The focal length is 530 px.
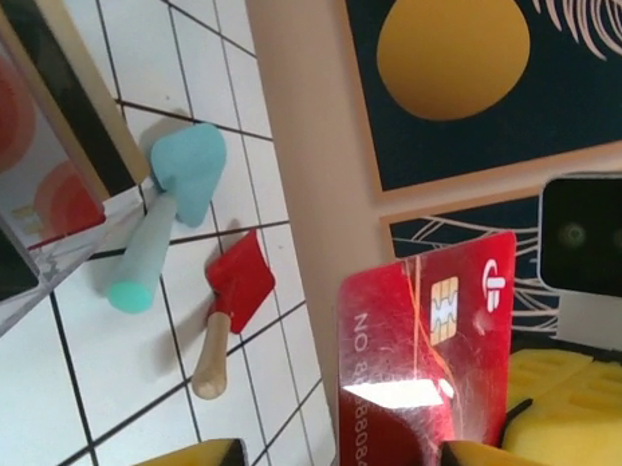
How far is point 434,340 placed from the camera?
0.299ft

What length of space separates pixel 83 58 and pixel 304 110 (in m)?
0.491

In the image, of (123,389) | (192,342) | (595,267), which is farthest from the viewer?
(192,342)

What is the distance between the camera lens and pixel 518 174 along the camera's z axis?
0.643 meters

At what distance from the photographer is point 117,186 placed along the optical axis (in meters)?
0.244

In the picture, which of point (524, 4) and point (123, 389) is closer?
point (123, 389)

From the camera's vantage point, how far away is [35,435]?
9.90 inches

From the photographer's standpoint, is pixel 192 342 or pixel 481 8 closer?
pixel 192 342

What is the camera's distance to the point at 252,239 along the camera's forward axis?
19.74 inches

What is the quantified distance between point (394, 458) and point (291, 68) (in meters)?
0.673

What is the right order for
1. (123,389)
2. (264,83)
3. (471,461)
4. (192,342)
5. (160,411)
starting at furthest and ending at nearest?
(264,83) → (192,342) → (160,411) → (123,389) → (471,461)

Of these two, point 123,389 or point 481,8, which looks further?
point 481,8

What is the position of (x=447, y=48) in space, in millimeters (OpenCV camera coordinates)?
(167, -225, 657)

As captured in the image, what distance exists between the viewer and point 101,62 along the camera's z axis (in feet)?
1.191

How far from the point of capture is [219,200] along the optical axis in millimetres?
488

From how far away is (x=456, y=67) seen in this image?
656mm

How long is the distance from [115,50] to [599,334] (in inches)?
13.82

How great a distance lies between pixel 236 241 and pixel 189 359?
0.424ft

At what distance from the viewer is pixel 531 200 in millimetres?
641

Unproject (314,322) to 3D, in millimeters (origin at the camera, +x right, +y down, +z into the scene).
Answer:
(5, 116, 682)

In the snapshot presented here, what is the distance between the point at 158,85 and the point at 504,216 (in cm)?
43.3

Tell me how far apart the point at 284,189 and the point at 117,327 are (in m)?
0.415

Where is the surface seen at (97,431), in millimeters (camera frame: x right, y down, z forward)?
(-118, 110, 288)
